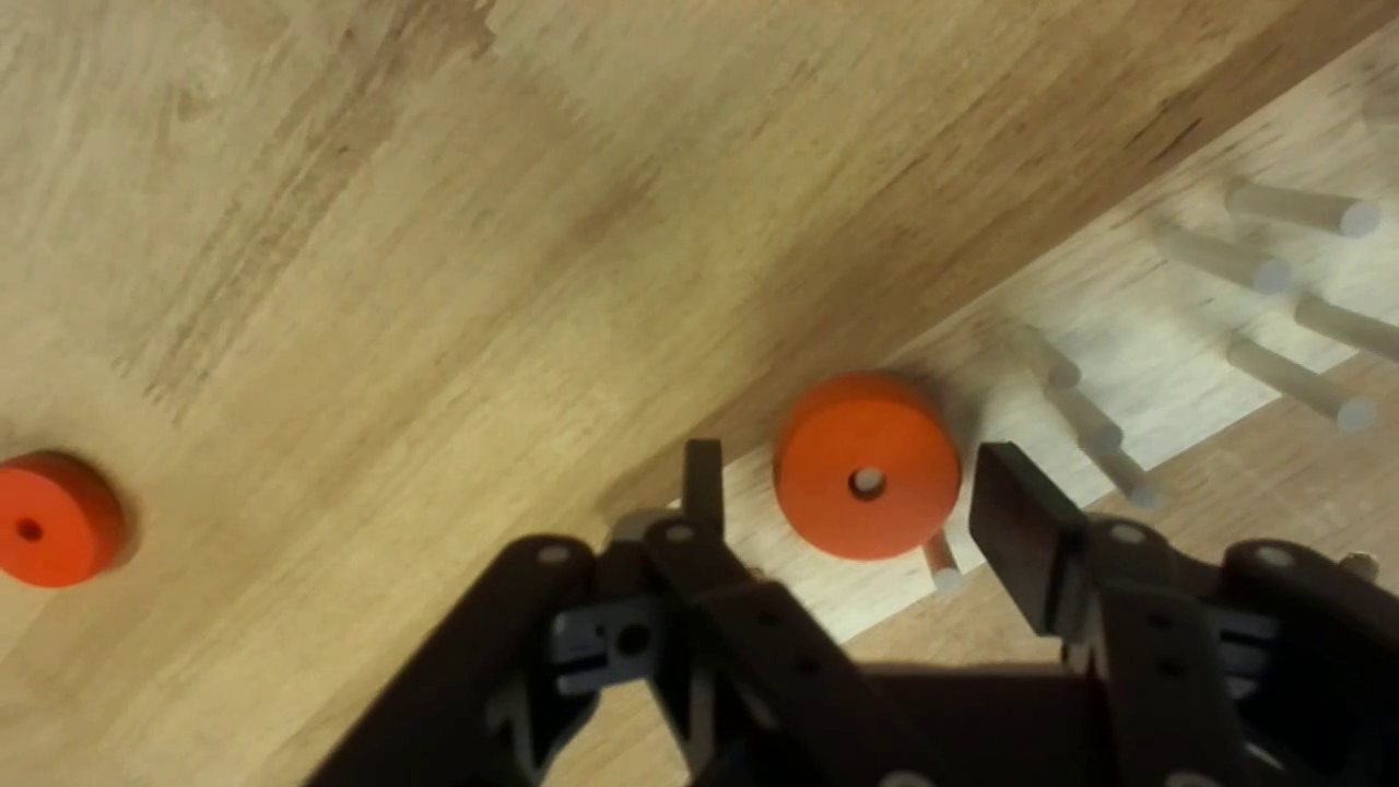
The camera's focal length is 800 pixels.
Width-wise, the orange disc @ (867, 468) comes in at 3.7 centimeters.
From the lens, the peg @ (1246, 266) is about 15.5 centimeters away.
